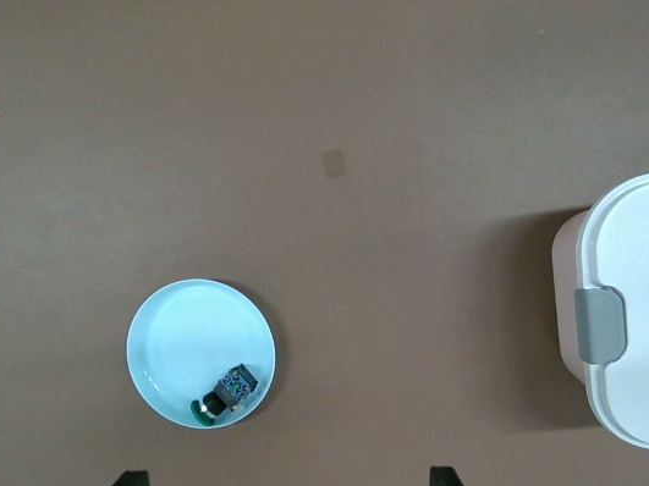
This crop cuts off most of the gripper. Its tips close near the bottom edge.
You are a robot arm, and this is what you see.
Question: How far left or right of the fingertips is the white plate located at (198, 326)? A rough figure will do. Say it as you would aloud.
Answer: left by six inches

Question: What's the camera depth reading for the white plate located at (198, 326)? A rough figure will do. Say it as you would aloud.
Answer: twenty-three inches

